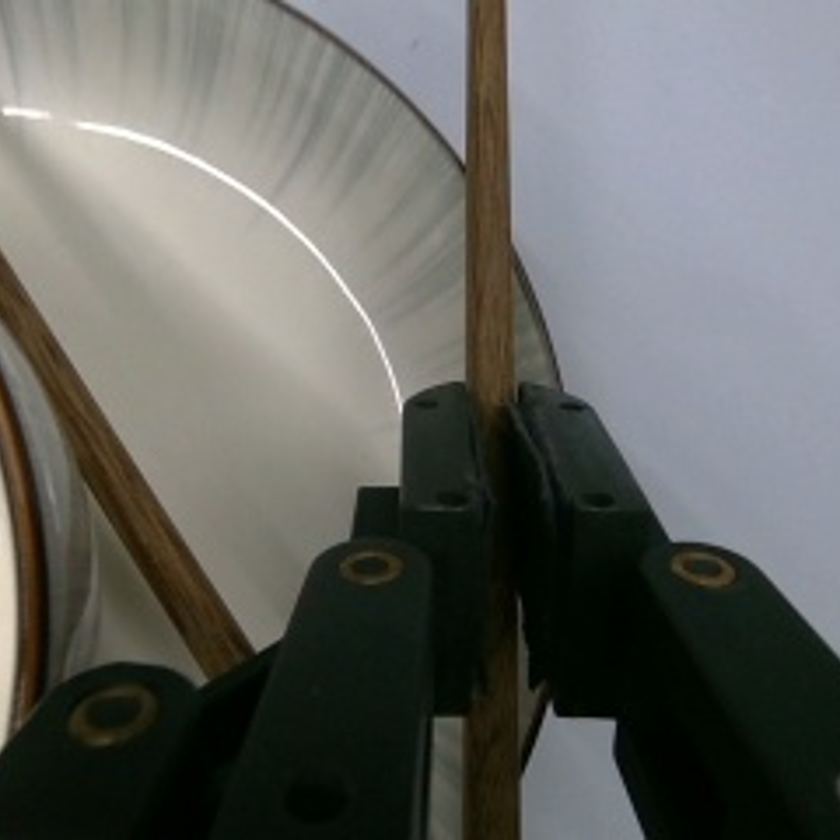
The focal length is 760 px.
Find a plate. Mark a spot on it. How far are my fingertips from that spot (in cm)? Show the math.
Where the fingertips would meet: at (486, 463), depth ≈ 11.2 cm
Plate: at (264, 225), depth ≈ 13.3 cm
Ahead = object depth − fingertip depth = 13.3 − 11.2 = 2.1 cm
Right of the fingertips ≈ -3.7 cm
Down from the fingertips ≈ -4.0 cm
Distance = √(ahead² + right² + down²) = √(2.1² + (-3.7)² + (-4.0)²) = 5.8 cm
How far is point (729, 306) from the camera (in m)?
0.158
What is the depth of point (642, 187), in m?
0.160
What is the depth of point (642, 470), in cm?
14.9
